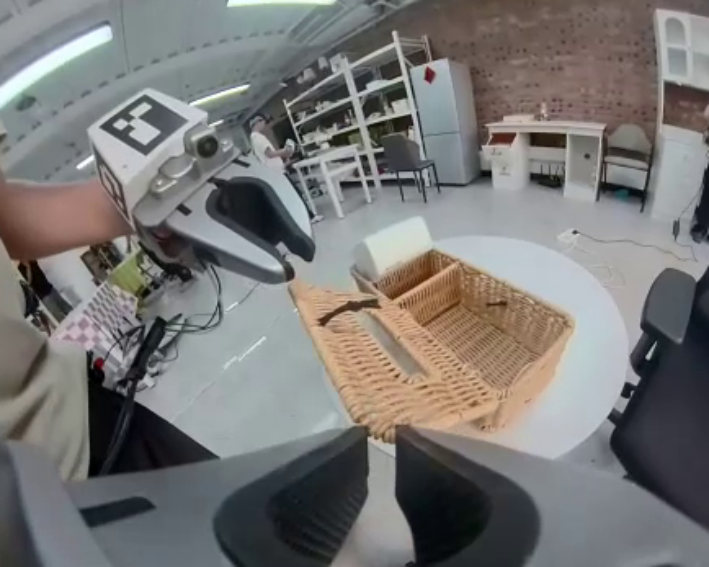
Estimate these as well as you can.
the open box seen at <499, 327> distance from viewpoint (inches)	11.9
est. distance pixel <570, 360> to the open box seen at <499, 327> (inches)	4.2
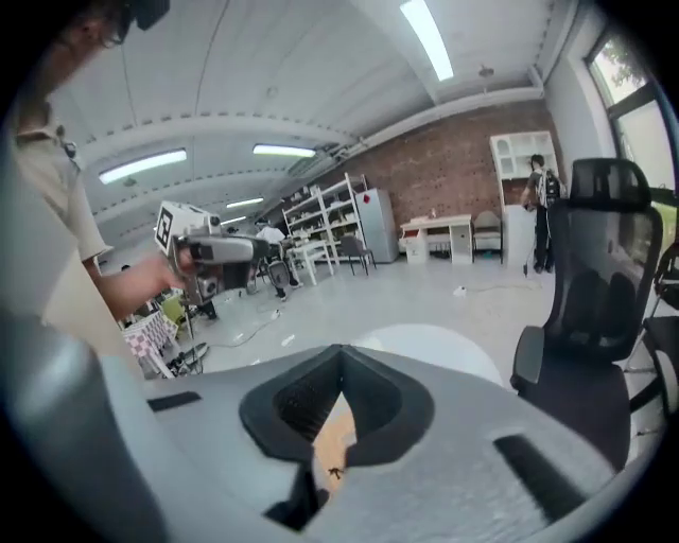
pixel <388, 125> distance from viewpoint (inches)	109.8
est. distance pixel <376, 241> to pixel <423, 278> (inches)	55.3
